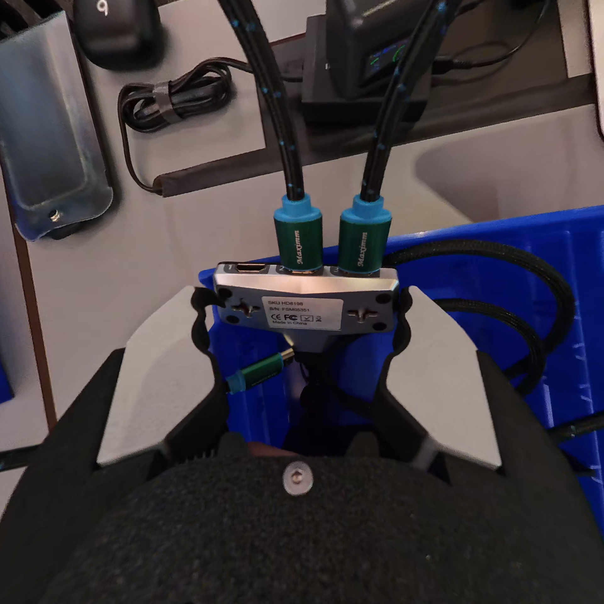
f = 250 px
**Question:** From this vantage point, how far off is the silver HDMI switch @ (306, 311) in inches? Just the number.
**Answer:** 5.0

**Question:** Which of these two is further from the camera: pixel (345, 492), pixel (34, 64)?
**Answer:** pixel (34, 64)

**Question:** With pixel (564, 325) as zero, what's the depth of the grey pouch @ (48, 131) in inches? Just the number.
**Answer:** 4.3

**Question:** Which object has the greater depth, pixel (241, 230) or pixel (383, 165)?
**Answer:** pixel (241, 230)

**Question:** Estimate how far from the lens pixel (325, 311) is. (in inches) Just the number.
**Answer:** 5.0

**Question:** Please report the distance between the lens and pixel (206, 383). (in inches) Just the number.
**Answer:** 2.8

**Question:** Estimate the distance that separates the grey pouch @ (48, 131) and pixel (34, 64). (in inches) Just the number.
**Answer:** 2.6

